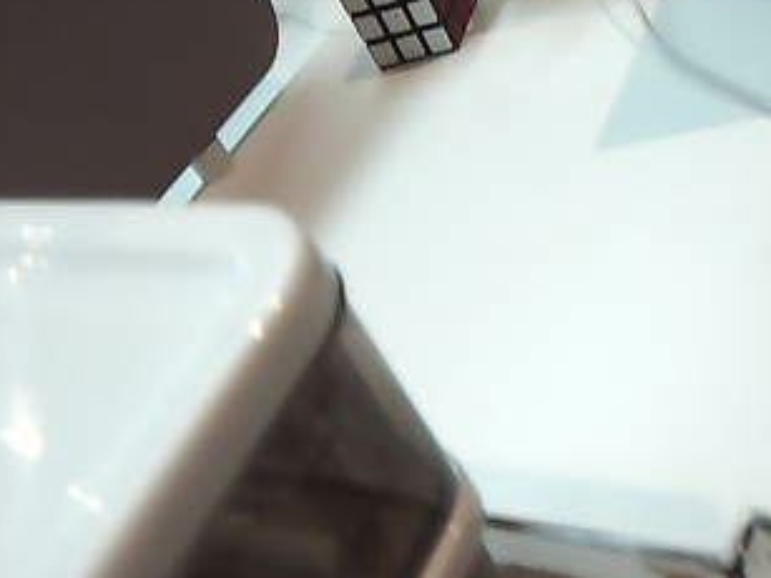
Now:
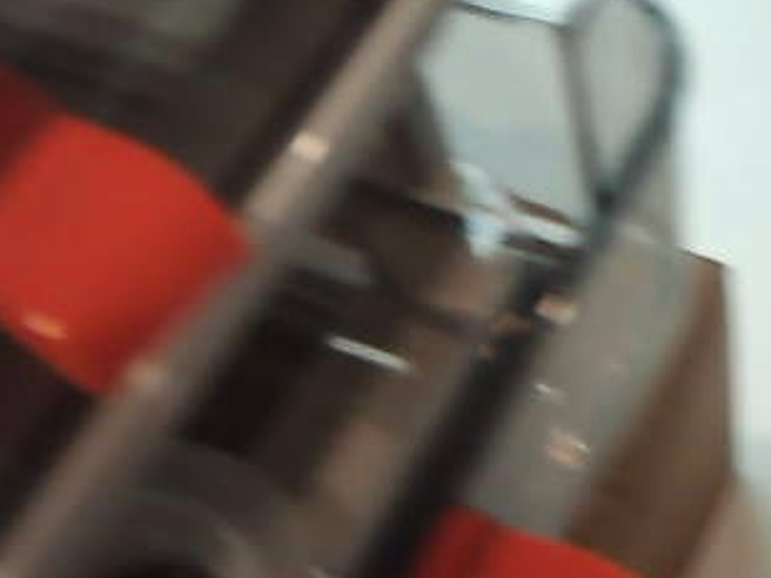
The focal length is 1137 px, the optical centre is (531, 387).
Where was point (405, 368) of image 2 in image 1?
out of view
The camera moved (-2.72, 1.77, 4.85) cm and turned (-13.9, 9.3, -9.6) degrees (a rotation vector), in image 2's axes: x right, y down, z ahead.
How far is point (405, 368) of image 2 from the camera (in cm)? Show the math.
In image 1: out of view, so can't triangulate
Depth by eye ≈ 16.0 cm
